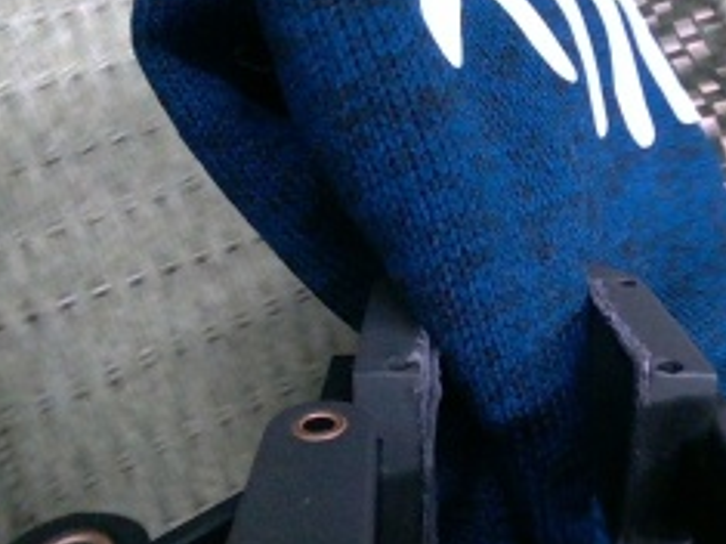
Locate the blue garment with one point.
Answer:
(486, 140)

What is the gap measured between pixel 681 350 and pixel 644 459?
0.044ft

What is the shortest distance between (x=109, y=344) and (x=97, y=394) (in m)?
0.016

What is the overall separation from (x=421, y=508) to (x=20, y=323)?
184 mm

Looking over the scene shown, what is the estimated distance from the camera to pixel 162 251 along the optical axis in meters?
0.232

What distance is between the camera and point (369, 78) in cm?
8.4

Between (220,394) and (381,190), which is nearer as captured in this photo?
(381,190)

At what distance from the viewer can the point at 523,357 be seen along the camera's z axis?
0.086 metres

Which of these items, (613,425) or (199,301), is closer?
(613,425)

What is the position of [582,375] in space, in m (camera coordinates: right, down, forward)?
(0.030, 0.014, 0.089)

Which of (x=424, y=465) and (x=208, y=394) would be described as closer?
(x=424, y=465)

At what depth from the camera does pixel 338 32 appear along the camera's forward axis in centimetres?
8.4

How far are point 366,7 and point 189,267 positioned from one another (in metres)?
0.161

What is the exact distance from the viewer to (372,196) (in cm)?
8.6

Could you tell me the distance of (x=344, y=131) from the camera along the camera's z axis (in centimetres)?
8.5

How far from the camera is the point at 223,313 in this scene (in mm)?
229

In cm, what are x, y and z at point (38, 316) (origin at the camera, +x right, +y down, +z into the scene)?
(-10.0, 1.4, 22.3)

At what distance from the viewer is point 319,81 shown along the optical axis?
0.279 feet
